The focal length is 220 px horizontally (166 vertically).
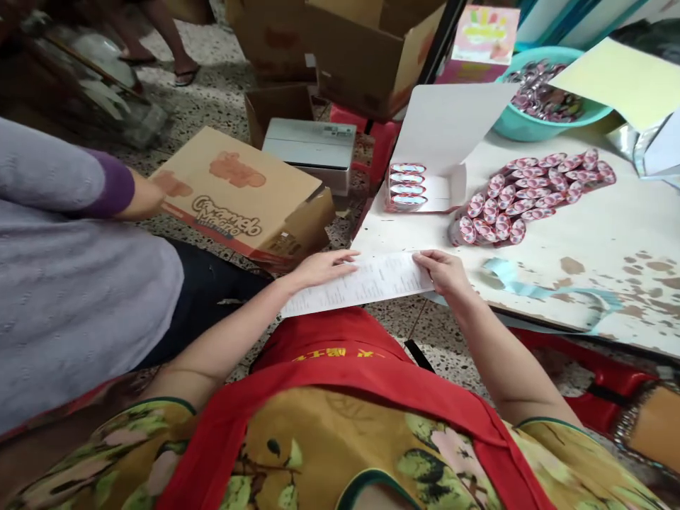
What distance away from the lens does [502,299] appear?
57.6 centimetres

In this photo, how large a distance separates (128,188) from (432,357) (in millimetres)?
1427

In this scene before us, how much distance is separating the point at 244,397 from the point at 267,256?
1.721ft

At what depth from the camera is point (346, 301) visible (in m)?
0.417

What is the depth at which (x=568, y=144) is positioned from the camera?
1.985 ft

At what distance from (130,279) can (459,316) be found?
1.566 feet

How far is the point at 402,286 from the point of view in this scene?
0.401m

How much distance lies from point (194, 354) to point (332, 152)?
2.737 feet

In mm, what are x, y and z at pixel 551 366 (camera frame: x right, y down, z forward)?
(1133, 790, 1173)

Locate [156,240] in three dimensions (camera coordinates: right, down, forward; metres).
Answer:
(-0.293, -0.030, 0.358)

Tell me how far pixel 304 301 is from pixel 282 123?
83.0 cm

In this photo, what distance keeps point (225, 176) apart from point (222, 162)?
4.9cm

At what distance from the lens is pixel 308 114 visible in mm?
1090

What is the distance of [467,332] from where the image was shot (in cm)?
34.0

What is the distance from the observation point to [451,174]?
23.87 inches

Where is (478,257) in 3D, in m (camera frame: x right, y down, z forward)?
(0.373, 0.008, 0.592)

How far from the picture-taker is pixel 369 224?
60.6 cm

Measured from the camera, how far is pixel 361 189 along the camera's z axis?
4.113 ft
